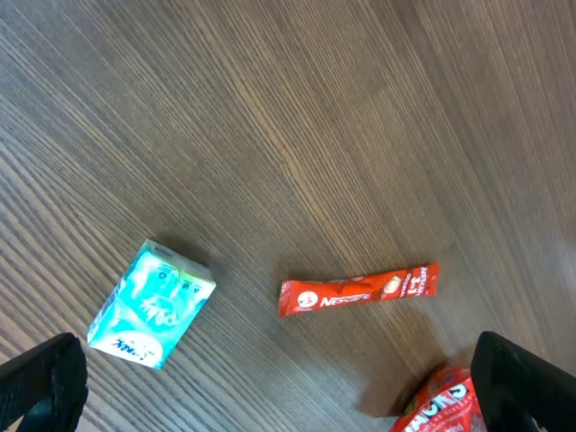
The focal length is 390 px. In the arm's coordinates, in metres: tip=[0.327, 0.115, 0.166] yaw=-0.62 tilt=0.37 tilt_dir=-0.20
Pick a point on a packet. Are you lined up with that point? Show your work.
Packet: pixel (309, 295)
Spot straight below the gripper: (186, 189)
Gap right in the image ≈ 0.087 m
Gap up in the image ≈ -0.087 m
Image right, in the arm's axes = (cos(yaw), sin(yaw)) = (cos(-0.62), sin(-0.62)) = (0.814, -0.581)
Image up, in the arm's axes = (-sin(yaw), cos(yaw)) = (0.581, 0.814)
Move = gap right × image right + gap up × image up = 0.087 × (0.814, -0.581) + (-0.087) × (0.581, 0.814) = (0.020, -0.121) m
Goal = tip + move = (0.327, 0.115) + (0.020, -0.121) = (0.347, -0.006) m
Distance to move = √(0.020² + (-0.121)²) = 0.123 m
Lined up (within 0.02 m)? 0.123 ≥ 0.02, so no
